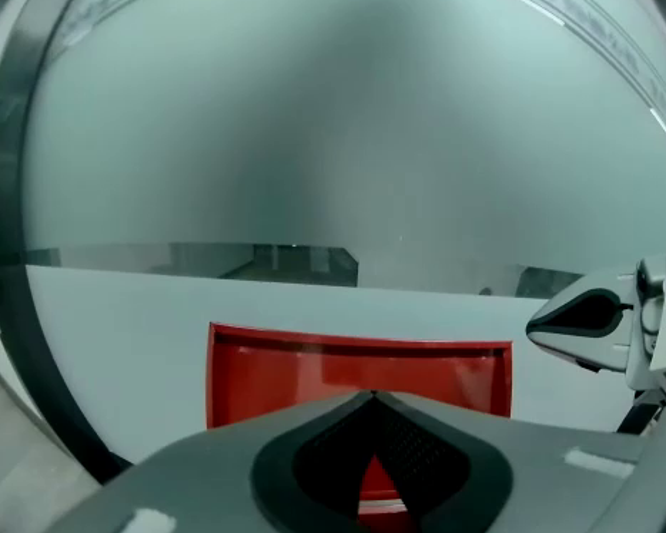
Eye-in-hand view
From the lens, pixel 340,312 is about 21.5 centimeters away.
In the real scene, pixel 509,335 and pixel 528,244 are separated by 11.6 centimeters, point to point.
Relative to the camera, pixel 260,170 sits at a depth of 19.1 centimeters.
The camera is separated from pixel 227,231 by 20.6 centimeters.
